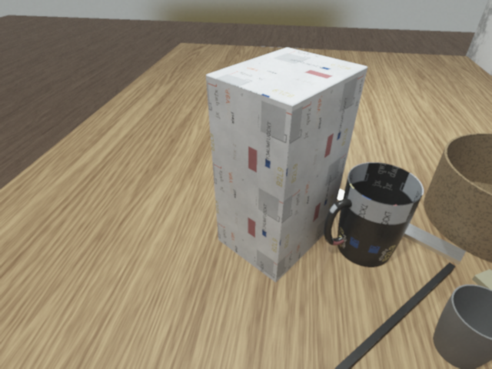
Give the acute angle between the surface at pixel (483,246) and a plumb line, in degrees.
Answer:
1°
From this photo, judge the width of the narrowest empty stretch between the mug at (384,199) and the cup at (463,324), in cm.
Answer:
8.2cm
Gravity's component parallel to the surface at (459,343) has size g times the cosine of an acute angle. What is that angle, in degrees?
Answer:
4°
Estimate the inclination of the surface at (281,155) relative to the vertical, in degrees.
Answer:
0°
